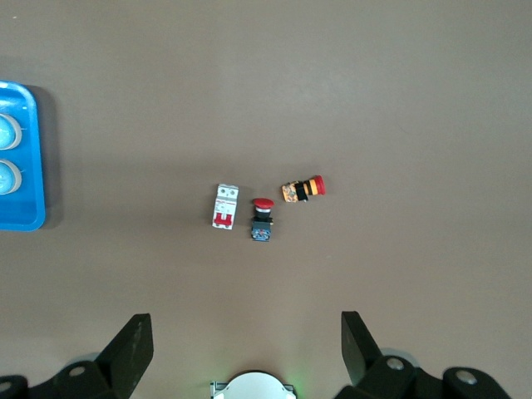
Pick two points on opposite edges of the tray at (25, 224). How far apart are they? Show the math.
Real size ≈ 25.8 cm
Edges: (22, 86), (22, 230)
Size in the image = 230 − 86 = 144 px
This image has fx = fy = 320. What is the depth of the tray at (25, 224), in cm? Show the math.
Distance from the camera = focal length × real size ÷ size in the image = 320 × 25.8 ÷ 144 = 57.3 cm
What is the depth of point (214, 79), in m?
0.56
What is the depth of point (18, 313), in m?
0.66
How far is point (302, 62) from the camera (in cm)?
56.2
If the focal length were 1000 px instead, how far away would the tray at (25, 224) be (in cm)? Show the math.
Distance from the camera = focal length × real size ÷ size in the image = 1000 × 25.8 ÷ 144 = 179.2 cm
